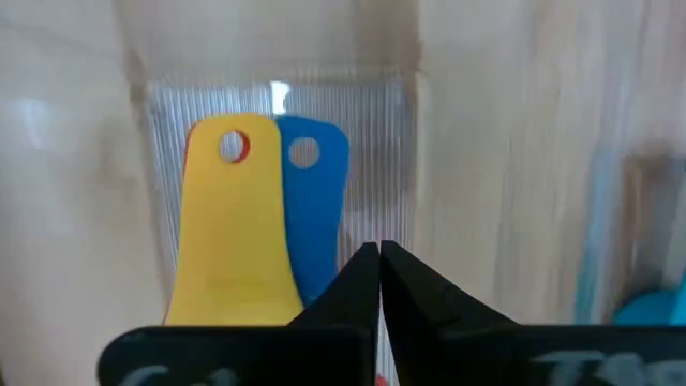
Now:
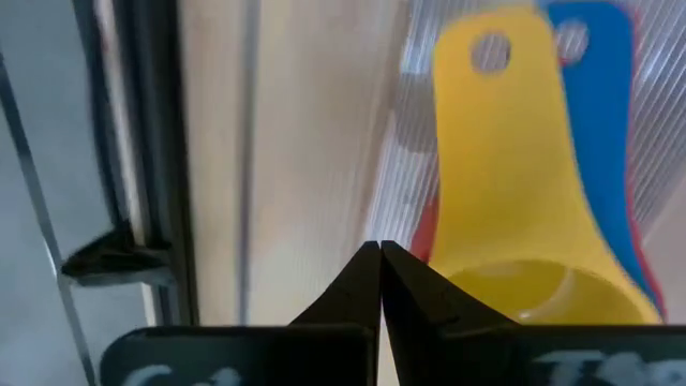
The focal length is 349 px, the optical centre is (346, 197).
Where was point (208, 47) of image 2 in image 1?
out of view
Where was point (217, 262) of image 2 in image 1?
out of view
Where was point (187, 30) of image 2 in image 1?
out of view
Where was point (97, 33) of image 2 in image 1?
out of view
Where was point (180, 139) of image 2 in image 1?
out of view
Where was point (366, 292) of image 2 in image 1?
on the gripper
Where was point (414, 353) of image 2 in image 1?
on the gripper
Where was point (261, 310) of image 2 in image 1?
out of view
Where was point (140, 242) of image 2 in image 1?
out of view
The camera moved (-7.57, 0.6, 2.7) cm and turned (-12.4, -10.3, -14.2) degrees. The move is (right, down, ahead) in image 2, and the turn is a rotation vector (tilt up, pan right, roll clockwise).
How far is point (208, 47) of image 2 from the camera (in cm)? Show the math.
In image 1: out of view, so can't triangulate
Depth ≈ 16.3 cm
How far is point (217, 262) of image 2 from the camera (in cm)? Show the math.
In image 1: out of view, so can't triangulate
Depth ≈ 22.1 cm
